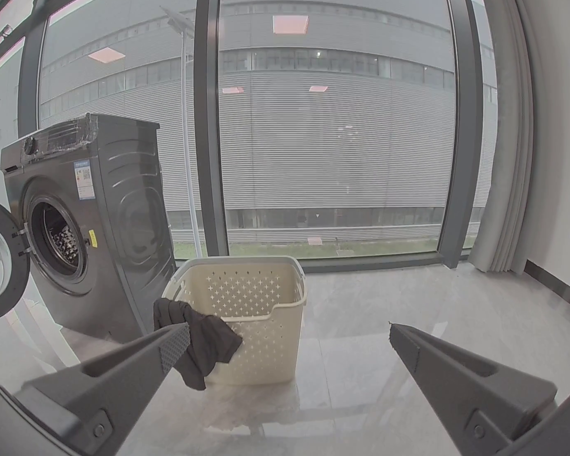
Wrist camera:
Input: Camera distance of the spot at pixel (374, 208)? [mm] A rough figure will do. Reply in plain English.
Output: In this image, the depth of the spot at pixel (374, 208) is roughly 1196 millimeters.
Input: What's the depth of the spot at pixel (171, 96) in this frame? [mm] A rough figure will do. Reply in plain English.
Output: The spot at pixel (171, 96) sits 921 millimeters from the camera.
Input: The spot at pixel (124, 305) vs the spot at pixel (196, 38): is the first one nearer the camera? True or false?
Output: true
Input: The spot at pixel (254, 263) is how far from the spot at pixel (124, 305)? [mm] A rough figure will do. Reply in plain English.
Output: A string stretched from the spot at pixel (124, 305) to the spot at pixel (254, 263) would measure 485 millimeters.
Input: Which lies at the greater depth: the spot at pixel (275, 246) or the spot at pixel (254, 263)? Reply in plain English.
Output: When the spot at pixel (275, 246) and the spot at pixel (254, 263) are compared by camera distance, the farther is the spot at pixel (275, 246).
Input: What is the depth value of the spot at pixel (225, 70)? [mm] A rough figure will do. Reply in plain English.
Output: The distance between the lens and the spot at pixel (225, 70) is 882 millimeters.
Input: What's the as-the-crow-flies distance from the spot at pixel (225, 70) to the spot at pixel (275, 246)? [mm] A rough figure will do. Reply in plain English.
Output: A straight line from the spot at pixel (225, 70) to the spot at pixel (275, 246) would be 988 millimeters long.
